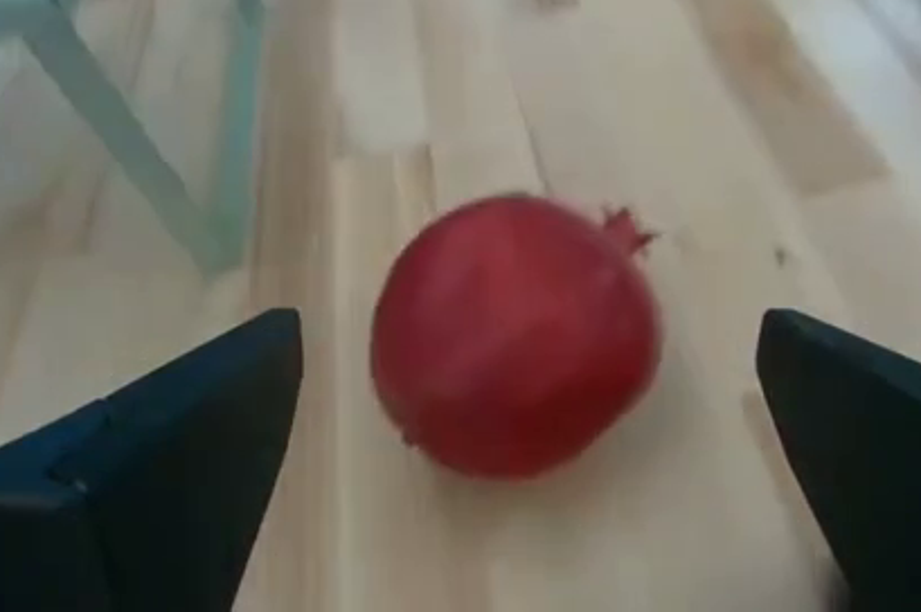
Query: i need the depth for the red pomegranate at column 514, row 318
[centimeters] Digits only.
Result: 18.0
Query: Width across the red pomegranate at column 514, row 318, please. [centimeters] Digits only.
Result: 7.8
